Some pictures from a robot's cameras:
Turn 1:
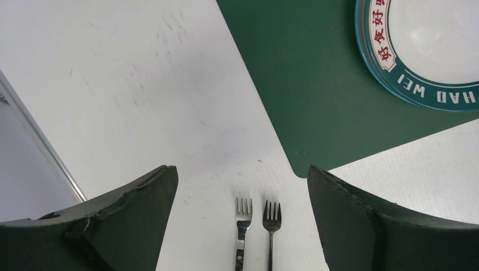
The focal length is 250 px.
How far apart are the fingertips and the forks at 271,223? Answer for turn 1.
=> 23.3 cm
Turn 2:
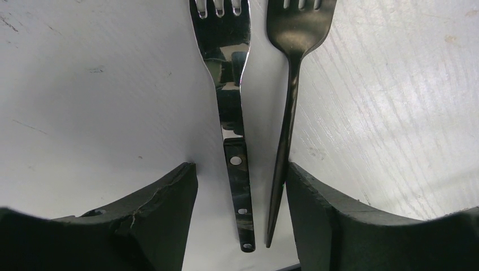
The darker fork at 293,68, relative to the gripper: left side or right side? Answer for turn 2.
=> right
